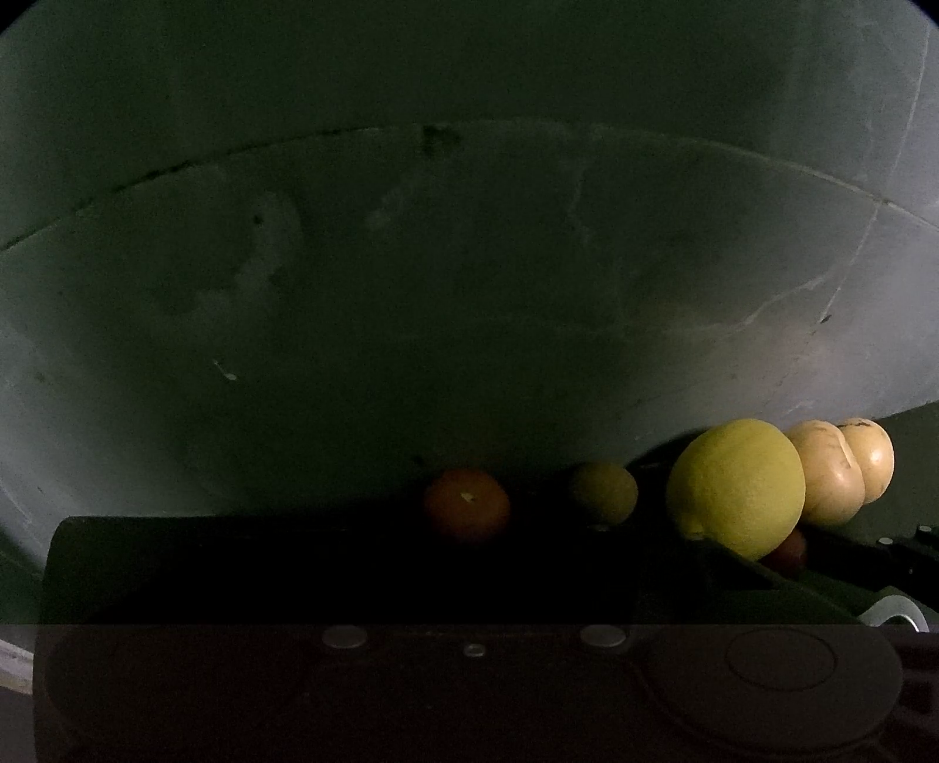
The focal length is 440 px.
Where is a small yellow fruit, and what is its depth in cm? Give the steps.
Position in the image: (605, 493)
Opposite edges: (579, 467), (632, 512)
Size in pixels = √((632 − 579)² + (512 − 467)²) = 70 px
True size ≈ 2.2 cm
Depth = focal length × true size ÷ size in pixels = 440 × 2.2 ÷ 70 = 13.8 cm
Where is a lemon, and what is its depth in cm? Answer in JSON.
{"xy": [737, 488], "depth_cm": 11.2}
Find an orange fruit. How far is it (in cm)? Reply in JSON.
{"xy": [467, 505], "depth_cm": 12.0}
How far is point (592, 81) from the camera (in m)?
0.06
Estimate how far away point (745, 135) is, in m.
0.07
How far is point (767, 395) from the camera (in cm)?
14.7
